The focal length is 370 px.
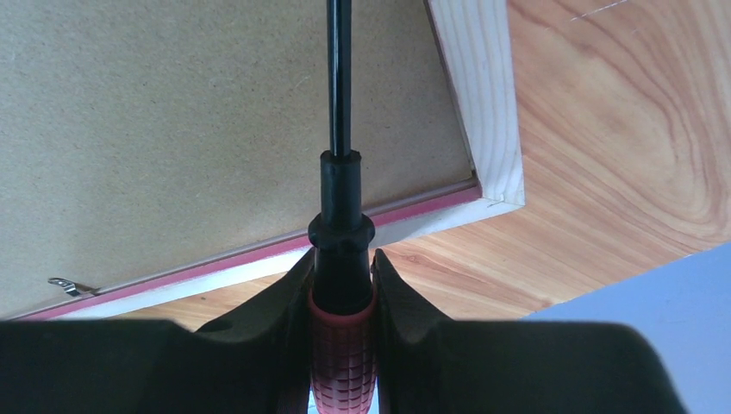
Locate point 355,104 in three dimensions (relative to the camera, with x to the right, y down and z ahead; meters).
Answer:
(-0.002, -0.029, 0.106)

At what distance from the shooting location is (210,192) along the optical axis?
0.429ft

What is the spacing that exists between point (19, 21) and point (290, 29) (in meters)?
0.057

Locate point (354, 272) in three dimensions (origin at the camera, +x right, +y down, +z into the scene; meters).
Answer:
(-0.002, 0.017, 0.096)

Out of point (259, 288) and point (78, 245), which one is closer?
point (78, 245)

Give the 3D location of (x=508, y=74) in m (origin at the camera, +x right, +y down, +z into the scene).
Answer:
(0.037, -0.033, 0.093)

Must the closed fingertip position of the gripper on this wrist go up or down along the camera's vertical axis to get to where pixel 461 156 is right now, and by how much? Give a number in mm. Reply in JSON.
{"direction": "up", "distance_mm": 36}

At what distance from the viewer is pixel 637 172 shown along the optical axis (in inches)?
6.00

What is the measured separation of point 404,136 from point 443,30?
36mm

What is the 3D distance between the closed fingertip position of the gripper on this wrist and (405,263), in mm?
65

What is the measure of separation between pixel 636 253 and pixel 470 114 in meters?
0.178

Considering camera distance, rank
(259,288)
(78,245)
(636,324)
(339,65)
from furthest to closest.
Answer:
(636,324)
(259,288)
(78,245)
(339,65)

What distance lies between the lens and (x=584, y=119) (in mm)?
126

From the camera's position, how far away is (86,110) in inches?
3.89

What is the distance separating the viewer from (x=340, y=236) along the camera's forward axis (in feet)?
0.311

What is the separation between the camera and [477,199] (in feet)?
0.431

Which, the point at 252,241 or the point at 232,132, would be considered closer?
the point at 232,132

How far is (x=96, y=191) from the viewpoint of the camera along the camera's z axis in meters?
0.125

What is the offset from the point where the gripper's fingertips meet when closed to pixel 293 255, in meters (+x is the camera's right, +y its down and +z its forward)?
(-0.023, 0.001, 0.005)

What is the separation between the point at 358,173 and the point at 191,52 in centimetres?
4.9

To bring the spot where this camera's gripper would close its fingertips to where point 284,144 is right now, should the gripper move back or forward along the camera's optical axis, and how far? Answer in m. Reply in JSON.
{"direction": "back", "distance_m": 0.033}

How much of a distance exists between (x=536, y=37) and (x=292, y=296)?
0.310 ft

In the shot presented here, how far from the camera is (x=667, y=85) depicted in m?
0.117

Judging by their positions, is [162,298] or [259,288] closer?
[162,298]

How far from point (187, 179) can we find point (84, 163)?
0.030m

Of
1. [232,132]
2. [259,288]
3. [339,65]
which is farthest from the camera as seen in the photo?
[259,288]

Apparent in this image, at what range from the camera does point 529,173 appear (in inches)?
5.85
